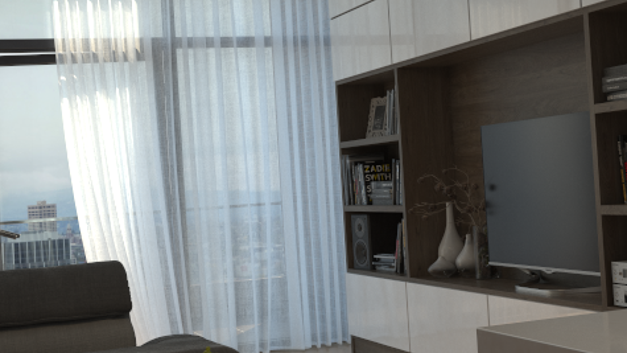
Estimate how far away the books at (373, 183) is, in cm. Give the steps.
Endpoints: (373, 162), (373, 204)
Physical span ≈ 25.6 cm
Apparent span = 204 - 162 = 42 px
Focal length ≈ 1170 px
Depth = focal length * physical span / apparent span = 1170 * 25.6 / 42 = 713.1 cm
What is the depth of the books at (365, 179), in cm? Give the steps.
Endpoints: (342, 180), (390, 180)
Physical span ≈ 30.3 cm
Apparent span = 390 - 342 = 48 px
Depth = focal length * physical span / apparent span = 1170 * 30.3 / 48 = 738.6 cm
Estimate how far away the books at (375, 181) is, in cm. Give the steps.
Endpoints: (375, 162), (375, 205)
Physical span ≈ 25.7 cm
Apparent span = 205 - 162 = 43 px
Depth = focal length * physical span / apparent span = 1170 * 25.7 / 43 = 699.3 cm
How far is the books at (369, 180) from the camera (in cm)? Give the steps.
Endpoints: (369, 162), (369, 204)
Physical span ≈ 26.0 cm
Apparent span = 204 - 162 = 42 px
Depth = focal length * physical span / apparent span = 1170 * 26.0 / 42 = 724.3 cm
